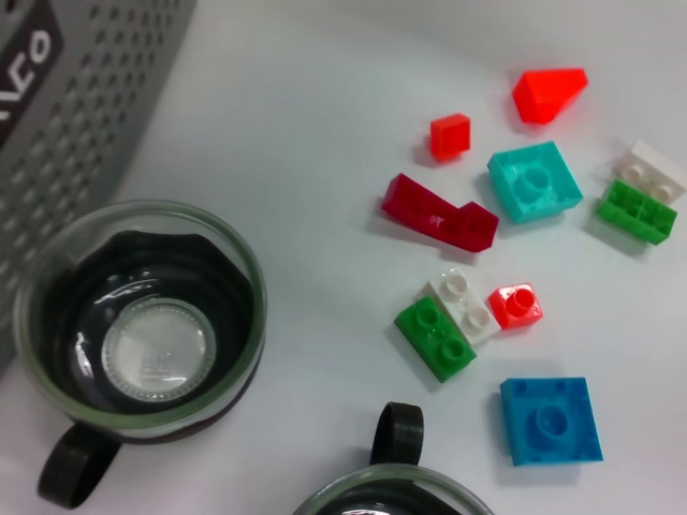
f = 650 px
What's the depth to pixel <645, 273>? Measure in millimeters.
292 millimeters.

Is pixel <165, 382> nearer to the camera than pixel <539, 245>, or the other way round?
Pixel <165, 382>.

What distance is pixel <224, 270> from the camera at? Measure in millimeters.
233 millimeters.

depth from camera for pixel <594, 314>
Measure in millimeters.
279 millimeters.

What's the depth to pixel <405, 84>? Measure in millimeters.
315 millimeters.

What distance separates pixel <564, 251> from the camera? Measure in millimeters.
290 millimeters.

If I drew a straight line from pixel <645, 273> to pixel <224, 270>, how long would it be? Measure in millimeters.
186 millimeters.

